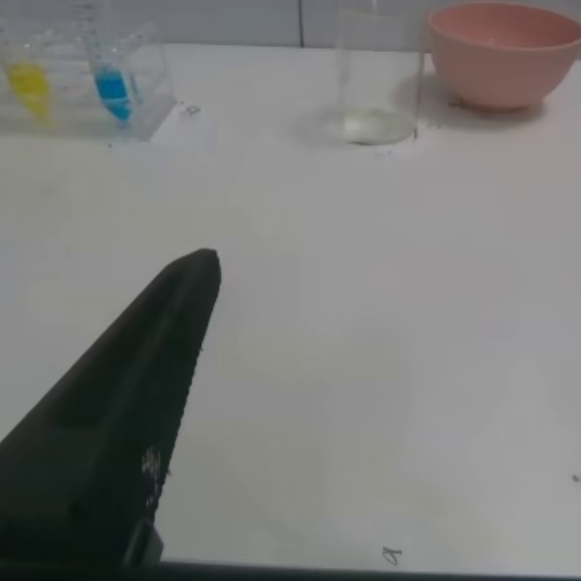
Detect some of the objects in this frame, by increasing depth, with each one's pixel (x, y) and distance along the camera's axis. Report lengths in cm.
- clear glass cup: [380, 55], 41.3 cm
- clear plastic centrifuge tube: [112, 86], 43.3 cm

